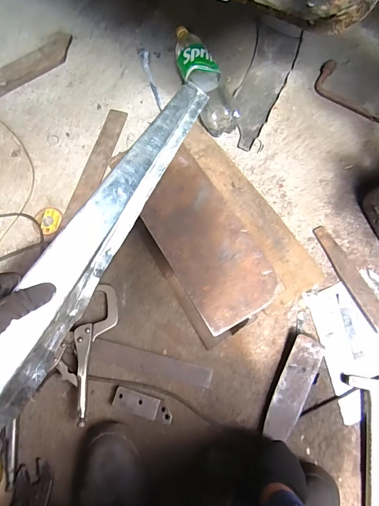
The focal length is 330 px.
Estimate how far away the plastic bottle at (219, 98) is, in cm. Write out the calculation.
Endpoints: (179, 26), (227, 133)
True span ≈ 30.1 cm
Span in pixels = sqrt((227 - 179)^2 + (133 - 26)^2) = 117 px
Depth = focal length * true span / span in pixels = 330 * 30.1 / 117 = 84.9 cm
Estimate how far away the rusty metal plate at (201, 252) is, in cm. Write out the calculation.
Endpoints: (166, 169), (258, 312)
True span ≈ 24.8 cm
Span in pixels = sqrt((258 - 166)^2 + (312 - 169)^2) = 170 px
Depth = focal length * true span / span in pixels = 330 * 24.8 / 170 = 48.1 cm
